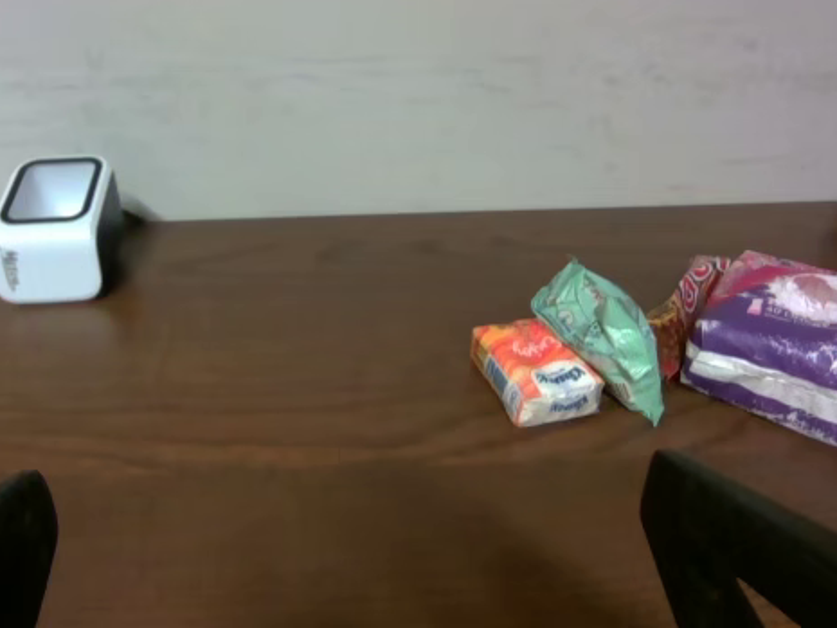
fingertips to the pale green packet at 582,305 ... 32.5 cm
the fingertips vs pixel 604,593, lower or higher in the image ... higher
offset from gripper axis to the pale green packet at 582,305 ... 15.8 cm right; 8.7 cm down
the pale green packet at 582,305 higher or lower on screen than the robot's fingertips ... higher
